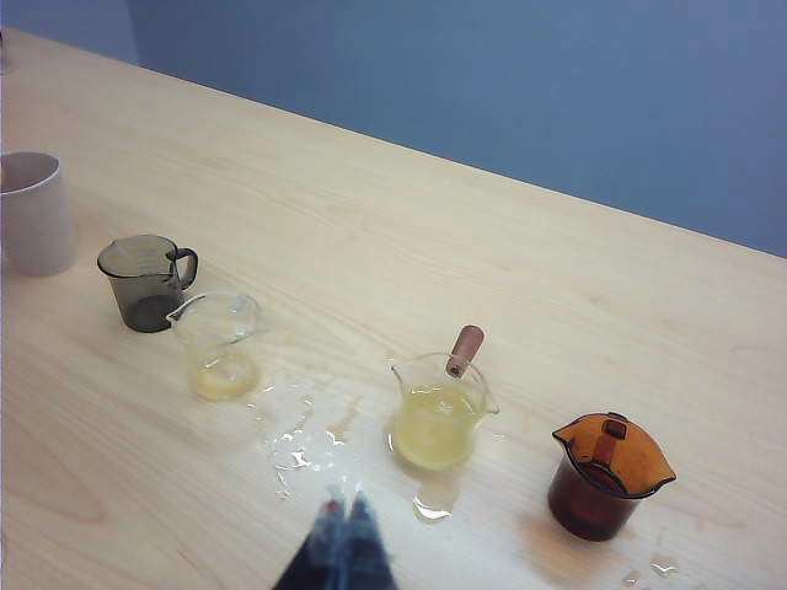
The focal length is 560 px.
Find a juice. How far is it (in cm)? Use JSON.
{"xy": [435, 420], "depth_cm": 38.2}
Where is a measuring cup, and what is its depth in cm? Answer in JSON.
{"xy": [214, 322], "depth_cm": 48.4}
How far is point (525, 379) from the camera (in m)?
0.460
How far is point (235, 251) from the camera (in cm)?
56.4
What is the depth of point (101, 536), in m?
0.336
